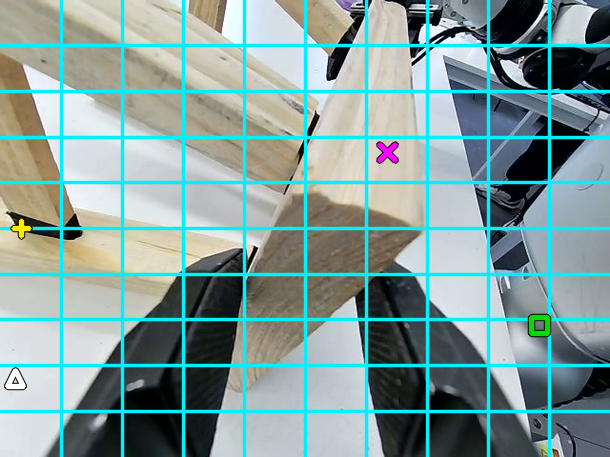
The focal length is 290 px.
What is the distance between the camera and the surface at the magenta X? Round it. In camera coordinates, the surface at the magenta X has a depth of 7 cm.
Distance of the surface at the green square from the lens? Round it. The picture puts the surface at the green square at a depth of 24 cm.
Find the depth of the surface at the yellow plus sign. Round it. Looking through the camera, the surface at the yellow plus sign is about 16 cm away.
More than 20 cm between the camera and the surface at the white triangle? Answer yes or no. no
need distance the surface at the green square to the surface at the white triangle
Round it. From the surface at the green square to the surface at the white triangle it is 35 cm.
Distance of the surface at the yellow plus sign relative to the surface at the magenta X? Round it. A straight line from the surface at the magenta X to the surface at the yellow plus sign would be 20 cm long.
